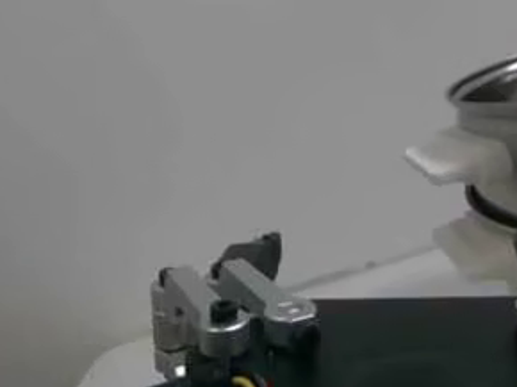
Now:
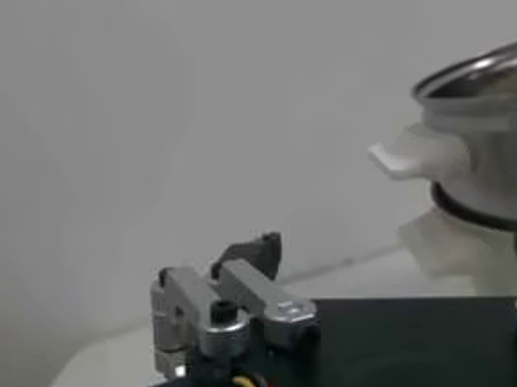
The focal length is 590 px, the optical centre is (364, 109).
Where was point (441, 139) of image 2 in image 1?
[481, 144]
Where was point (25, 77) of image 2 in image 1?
[62, 81]
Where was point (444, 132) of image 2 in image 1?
[484, 136]
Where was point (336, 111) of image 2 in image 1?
[364, 115]
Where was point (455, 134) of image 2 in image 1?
[495, 138]
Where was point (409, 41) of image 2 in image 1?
[437, 46]
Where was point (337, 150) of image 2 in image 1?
[365, 154]
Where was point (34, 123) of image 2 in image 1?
[70, 126]
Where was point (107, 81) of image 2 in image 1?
[141, 84]
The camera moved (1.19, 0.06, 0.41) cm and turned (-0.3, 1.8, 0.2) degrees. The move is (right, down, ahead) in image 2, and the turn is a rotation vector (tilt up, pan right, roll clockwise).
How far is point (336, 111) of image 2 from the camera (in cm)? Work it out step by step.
Same point in image 1: (364, 115)
Lens distortion: small
Corrected for the turn = (364, 115) rotated by (0.3, -1.8, -0.2) degrees = (345, 112)
Shift in x = 345 - 336 = 9 px, too small to triangulate
Depth: about 69.0 cm
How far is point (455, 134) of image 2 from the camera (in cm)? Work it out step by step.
Same point in image 1: (495, 138)
Lens distortion: small
Corrected for the turn = (495, 138) rotated by (0.3, -1.8, -0.2) degrees = (476, 134)
Shift in x = 476 - 455 = 21 px
Pixels from centre = 476 - 364 = 112 px
Depth = (focal length * move right - pixels from centre * move ahead) / shift = (590 * 1.19 - 112 * 0.41) / 21 = (702.1 - 45.92) / 21 = 656.18 / 21 = 31.2 cm
